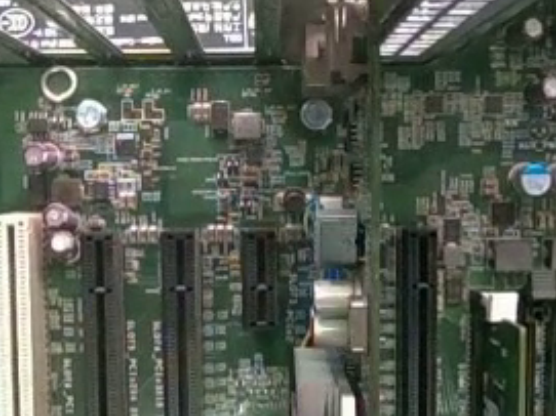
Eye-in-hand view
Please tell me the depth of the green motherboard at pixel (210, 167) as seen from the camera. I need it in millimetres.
212 mm

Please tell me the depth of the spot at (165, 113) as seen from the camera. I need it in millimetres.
211 mm

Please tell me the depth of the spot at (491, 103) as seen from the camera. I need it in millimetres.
213 mm

